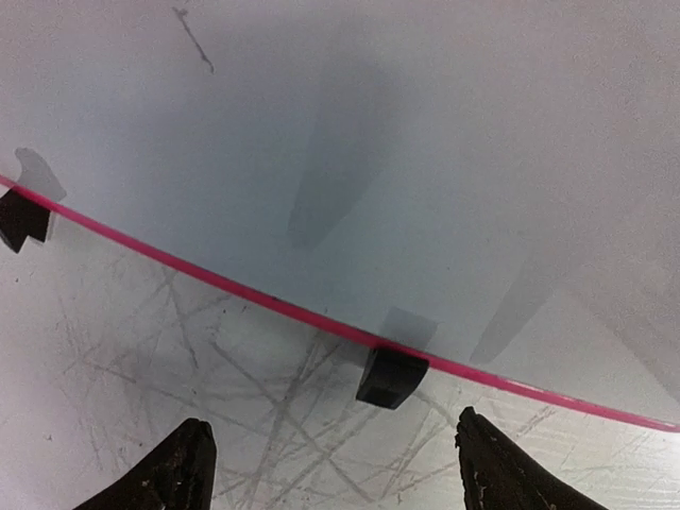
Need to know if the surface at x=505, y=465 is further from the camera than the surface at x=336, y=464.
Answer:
Nope
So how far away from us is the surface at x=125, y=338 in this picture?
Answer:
About 131 millimetres
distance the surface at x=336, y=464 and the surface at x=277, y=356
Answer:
About 47 millimetres
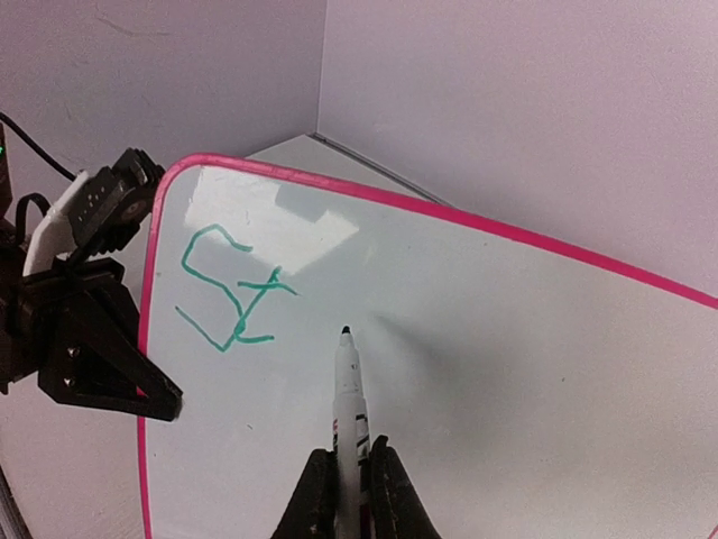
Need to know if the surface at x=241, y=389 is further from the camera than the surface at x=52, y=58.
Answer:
Nope
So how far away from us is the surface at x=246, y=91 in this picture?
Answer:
About 613 millimetres
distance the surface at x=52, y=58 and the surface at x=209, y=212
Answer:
About 433 millimetres
